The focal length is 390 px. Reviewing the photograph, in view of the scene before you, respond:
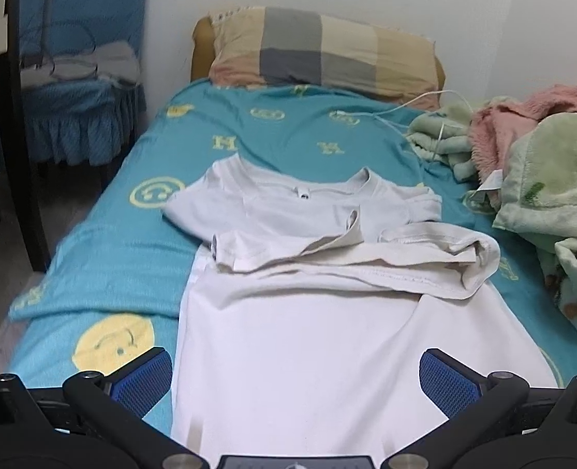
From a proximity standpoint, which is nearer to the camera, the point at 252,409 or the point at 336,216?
the point at 252,409

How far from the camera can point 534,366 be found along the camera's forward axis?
0.259 m

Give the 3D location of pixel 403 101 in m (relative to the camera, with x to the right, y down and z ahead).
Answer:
(0.333, -0.392, 1.050)

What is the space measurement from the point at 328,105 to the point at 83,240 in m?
0.665

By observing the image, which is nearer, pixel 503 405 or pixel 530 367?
pixel 503 405

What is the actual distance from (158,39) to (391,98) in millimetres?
823

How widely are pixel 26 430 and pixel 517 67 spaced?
5.150ft

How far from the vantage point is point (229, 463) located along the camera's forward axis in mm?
58

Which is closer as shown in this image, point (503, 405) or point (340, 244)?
point (503, 405)

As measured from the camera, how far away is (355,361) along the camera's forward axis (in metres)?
0.267

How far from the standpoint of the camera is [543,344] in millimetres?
353

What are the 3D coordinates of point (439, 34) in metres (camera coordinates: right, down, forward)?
(0.550, -0.748, 1.213)

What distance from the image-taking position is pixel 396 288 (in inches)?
12.49

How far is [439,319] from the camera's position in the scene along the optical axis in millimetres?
302

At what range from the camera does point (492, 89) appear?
1.293 metres

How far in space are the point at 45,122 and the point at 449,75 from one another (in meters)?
1.378

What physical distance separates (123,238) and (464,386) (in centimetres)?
37.6

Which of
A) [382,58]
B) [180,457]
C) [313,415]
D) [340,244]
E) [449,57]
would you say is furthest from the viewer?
[449,57]

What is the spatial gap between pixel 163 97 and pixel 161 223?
3.443ft

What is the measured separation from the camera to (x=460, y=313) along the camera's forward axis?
32.0 centimetres

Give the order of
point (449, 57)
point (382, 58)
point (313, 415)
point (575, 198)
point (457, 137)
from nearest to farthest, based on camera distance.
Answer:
point (313, 415), point (575, 198), point (457, 137), point (382, 58), point (449, 57)

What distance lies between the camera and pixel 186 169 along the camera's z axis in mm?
544

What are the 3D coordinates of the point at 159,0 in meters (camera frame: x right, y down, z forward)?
(-0.448, -0.817, 1.107)
